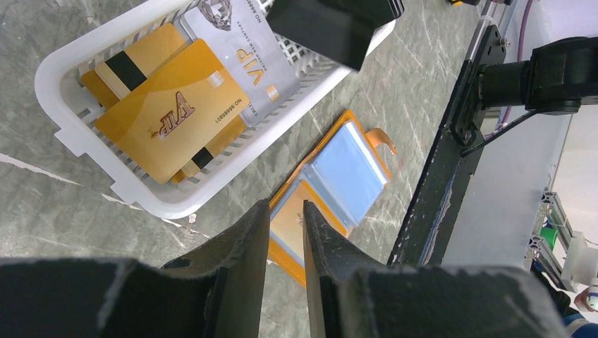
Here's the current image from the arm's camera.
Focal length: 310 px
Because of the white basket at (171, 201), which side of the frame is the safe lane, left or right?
Right.
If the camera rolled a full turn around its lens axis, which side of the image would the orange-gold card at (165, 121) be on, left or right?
Left.
